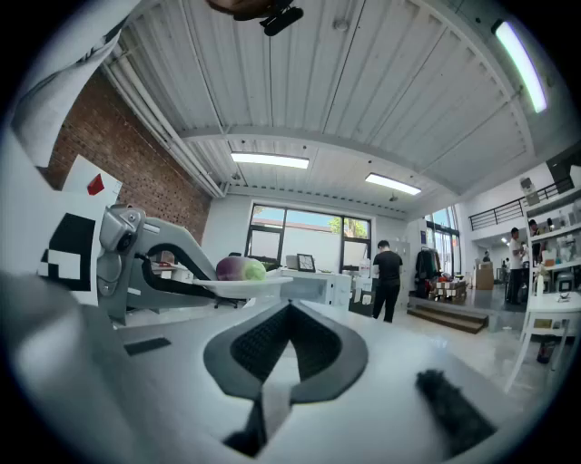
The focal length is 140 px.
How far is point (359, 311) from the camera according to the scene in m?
0.715

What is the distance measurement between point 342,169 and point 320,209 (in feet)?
4.363

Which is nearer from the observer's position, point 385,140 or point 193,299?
point 193,299

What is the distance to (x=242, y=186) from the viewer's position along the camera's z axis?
129.55 inches

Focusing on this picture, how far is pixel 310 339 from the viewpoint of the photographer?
0.089m

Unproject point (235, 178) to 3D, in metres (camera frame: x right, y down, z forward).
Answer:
(-0.992, -0.970, 2.244)

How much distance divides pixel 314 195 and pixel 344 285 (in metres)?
2.941

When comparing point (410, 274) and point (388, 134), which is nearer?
point (388, 134)

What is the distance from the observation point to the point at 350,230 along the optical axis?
3666 mm

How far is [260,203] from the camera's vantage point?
3.499 metres

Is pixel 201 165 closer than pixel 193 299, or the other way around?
pixel 193 299

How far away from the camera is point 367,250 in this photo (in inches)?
140.89

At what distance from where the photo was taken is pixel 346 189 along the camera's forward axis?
2.967 meters

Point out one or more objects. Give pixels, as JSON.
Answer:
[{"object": "plate", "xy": [238, 285]}]

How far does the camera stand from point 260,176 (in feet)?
9.276

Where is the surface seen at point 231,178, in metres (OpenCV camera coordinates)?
(-1.415, -1.277, 2.993)

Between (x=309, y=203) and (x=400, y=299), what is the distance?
11.182 feet

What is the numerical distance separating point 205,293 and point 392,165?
251.0 cm
